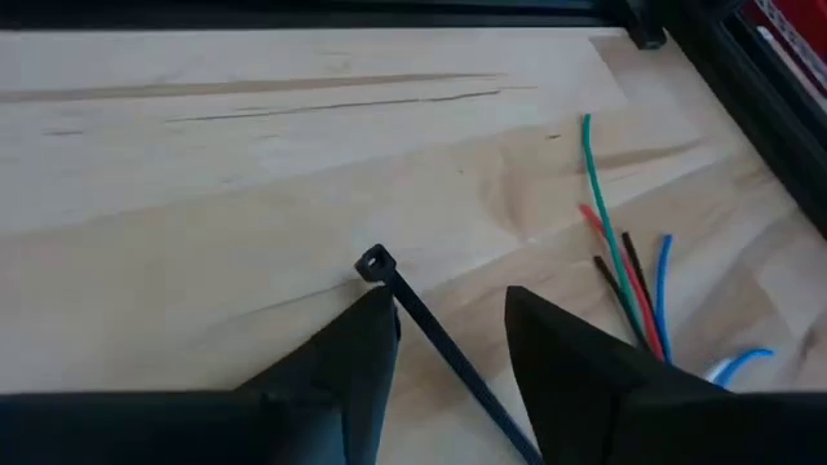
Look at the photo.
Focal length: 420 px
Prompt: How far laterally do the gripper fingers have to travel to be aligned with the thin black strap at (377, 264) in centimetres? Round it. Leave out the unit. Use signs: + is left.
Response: 2

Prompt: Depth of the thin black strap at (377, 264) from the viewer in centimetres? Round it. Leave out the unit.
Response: 10

